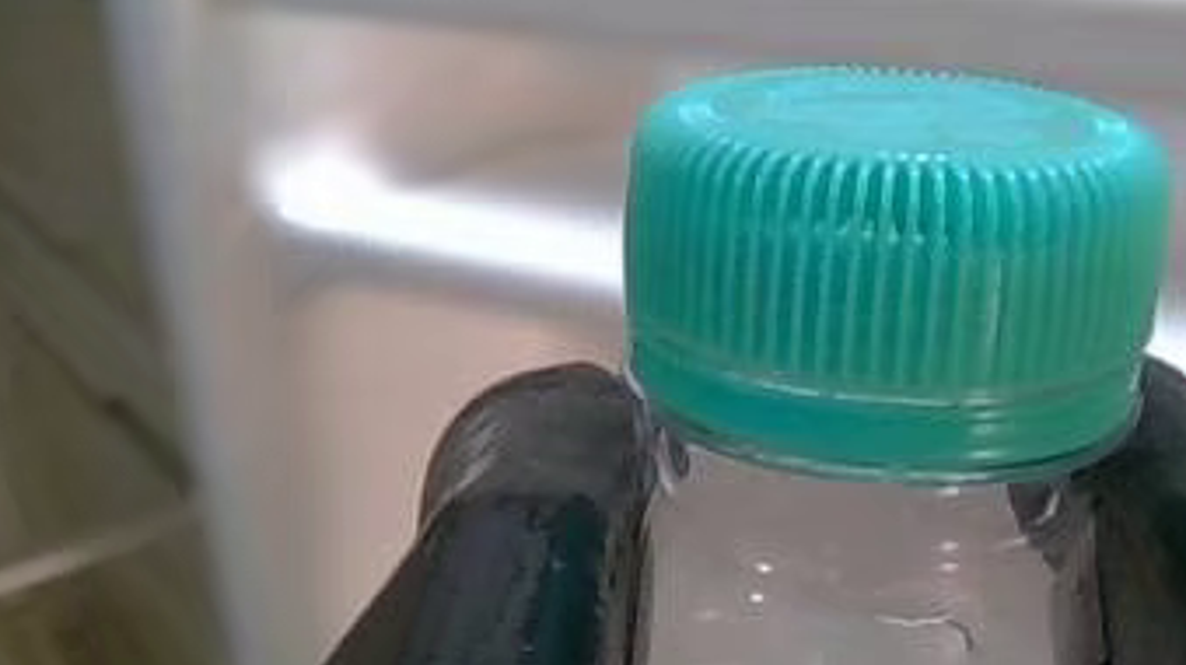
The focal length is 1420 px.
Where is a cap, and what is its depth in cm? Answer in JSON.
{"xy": [897, 267], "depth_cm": 7.0}
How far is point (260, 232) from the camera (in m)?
0.23
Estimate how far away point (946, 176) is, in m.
0.07
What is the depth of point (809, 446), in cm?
7.5
